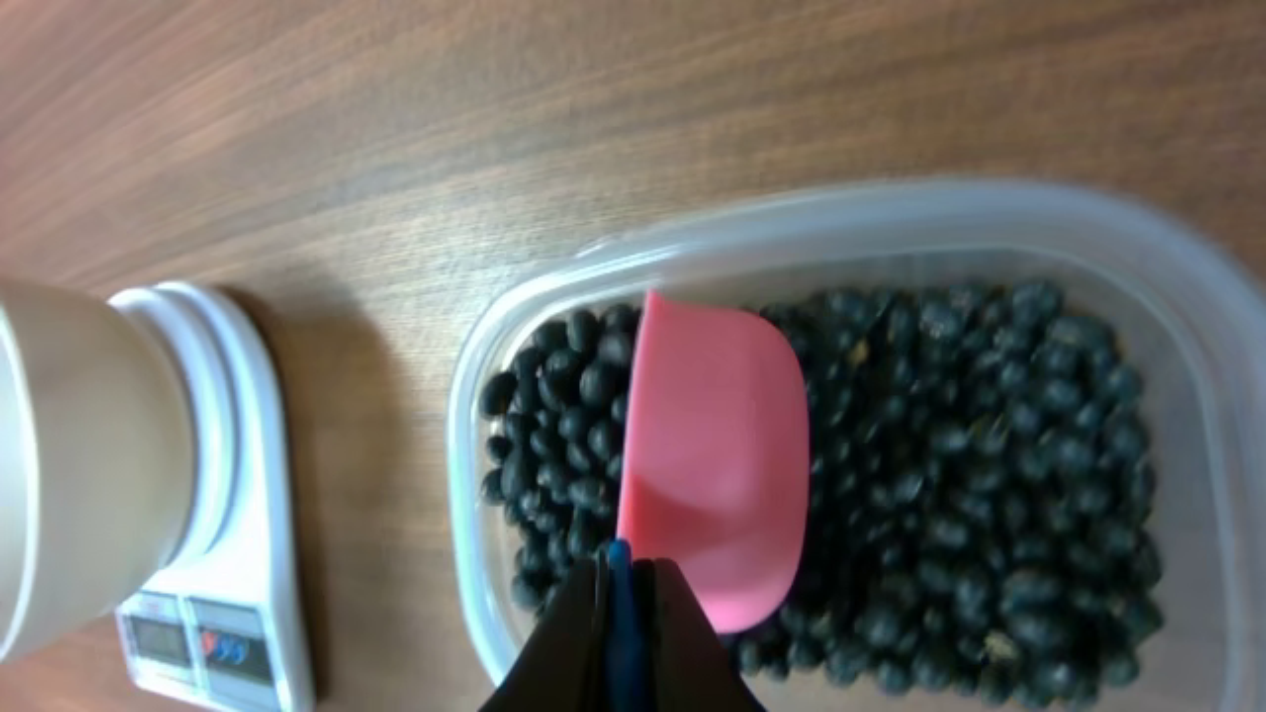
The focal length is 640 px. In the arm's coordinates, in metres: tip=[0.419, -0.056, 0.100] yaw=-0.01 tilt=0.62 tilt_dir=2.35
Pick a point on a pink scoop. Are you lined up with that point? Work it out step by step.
Pink scoop: at (715, 491)
Going straight down, the gripper lands at: (691, 542)
Gap right in the image ~ 0.003 m
Gap up in the image ~ 0.009 m
Image right, in the arm's axes = (cos(yaw), sin(yaw)) = (cos(-0.01), sin(-0.01)) = (1.000, -0.010)
Image up, in the arm's axes = (-sin(yaw), cos(yaw)) = (0.010, 1.000)
Move = gap right * image right + gap up * image up = 0.003 * (1.000, -0.010) + 0.009 * (0.010, 1.000) = (0.003, 0.009) m
Target = tip + move = (0.419, -0.056) + (0.003, 0.009) = (0.422, -0.047) m
Length of the move = sqrt(0.003**2 + 0.009**2) = 0.009 m
Lined up (within 0.02 m)? 0.009 < 0.02, so yes
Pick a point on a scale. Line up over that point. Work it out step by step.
Scale: at (208, 622)
Going straight down, the gripper lands at: (691, 542)
Gap right in the image ~ -0.288 m
Gap up in the image ~ -0.102 m
Image right, in the arm's axes = (cos(yaw), sin(yaw)) = (cos(-0.01), sin(-0.01)) = (1.000, -0.010)
Image up, in the arm's axes = (-sin(yaw), cos(yaw)) = (0.010, 1.000)
Move = gap right * image right + gap up * image up = -0.288 * (1.000, -0.010) + (-0.102) * (0.010, 1.000) = (-0.289, -0.099) m
Target = tip + move = (0.419, -0.056) + (-0.289, -0.099) = (0.130, -0.155) m
Length of the move = sqrt((-0.289)**2 + (-0.099)**2) = 0.305 m
Lined up before moving (within 0.02 m)? 0.305 >= 0.02, so no
